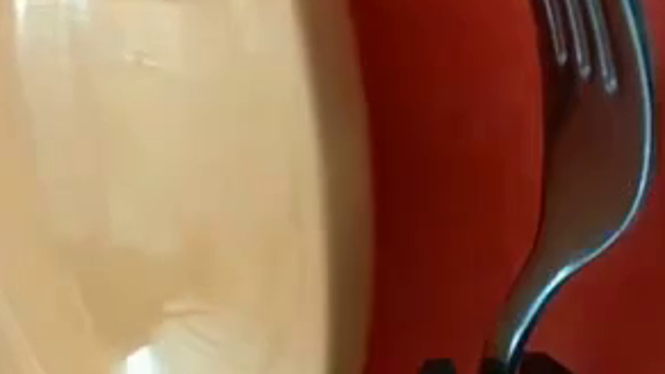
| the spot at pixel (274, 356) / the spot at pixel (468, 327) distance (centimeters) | 5.0 |
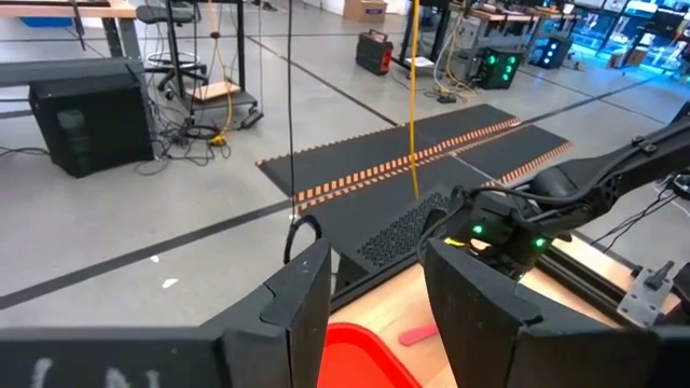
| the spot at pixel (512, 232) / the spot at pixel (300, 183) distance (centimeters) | 192.7 |
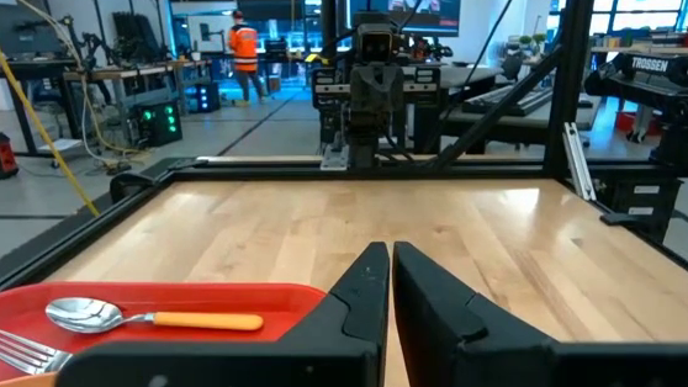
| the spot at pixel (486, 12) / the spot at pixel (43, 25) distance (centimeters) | 461.5 |
